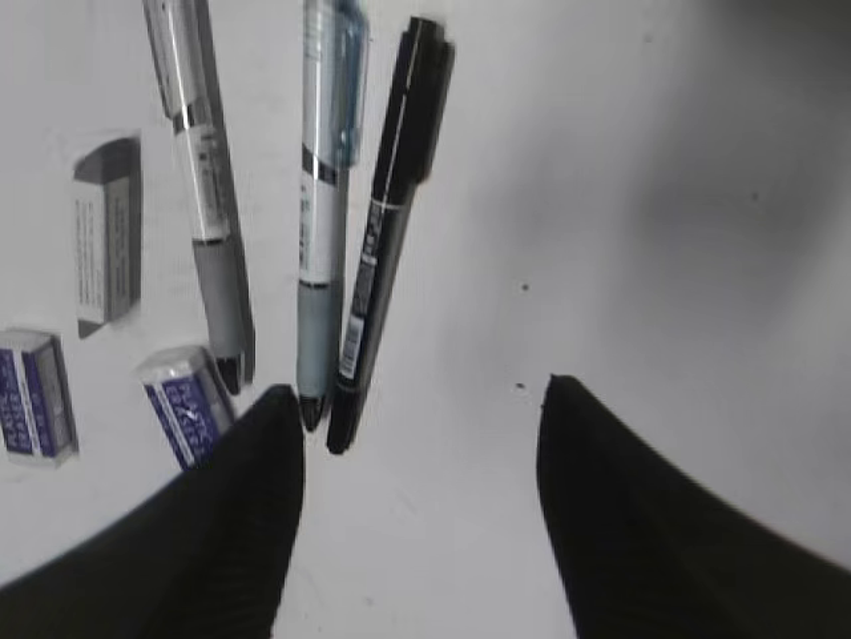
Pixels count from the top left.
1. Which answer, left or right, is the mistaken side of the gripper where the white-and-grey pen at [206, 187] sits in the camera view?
right
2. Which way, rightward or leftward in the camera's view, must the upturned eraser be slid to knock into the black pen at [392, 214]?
rightward
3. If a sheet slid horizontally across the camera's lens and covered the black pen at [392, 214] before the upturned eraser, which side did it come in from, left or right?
right
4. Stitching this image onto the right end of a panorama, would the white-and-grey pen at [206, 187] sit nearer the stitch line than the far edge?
yes
